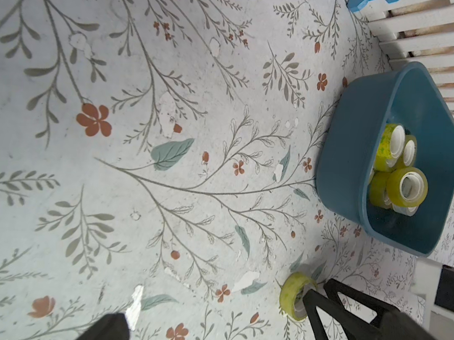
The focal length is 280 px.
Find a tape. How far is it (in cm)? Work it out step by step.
Location: (406, 185)
Edges: (386, 187), (427, 187)
Apparent size = 427 − 386 = 41 px
Real size ≈ 5.3 cm
Distance from the camera = focal length × real size ÷ apparent size = 280 × 5.3 ÷ 41 = 36.2 cm
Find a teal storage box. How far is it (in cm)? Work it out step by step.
Location: (353, 136)
Edges: (367, 232), (425, 69)
Apparent size = √((425 − 367)² + (232 − 69)²) = 173 px
Real size ≈ 16.8 cm
Distance from the camera = focal length × real size ÷ apparent size = 280 × 16.8 ÷ 173 = 27.2 cm
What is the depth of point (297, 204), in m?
0.29
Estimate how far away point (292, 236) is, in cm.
29.8
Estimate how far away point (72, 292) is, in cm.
17.1
